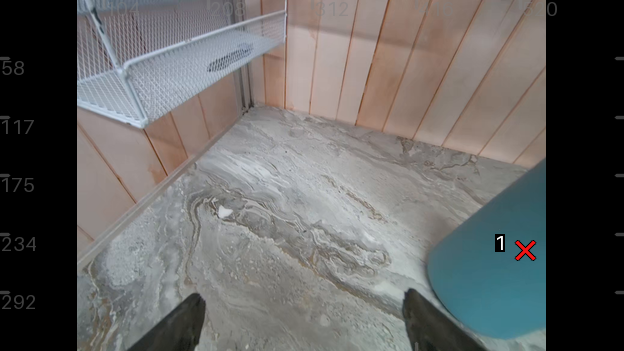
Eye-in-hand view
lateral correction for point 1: right: 17.0 centimeters
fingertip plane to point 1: 5.3 centimeters
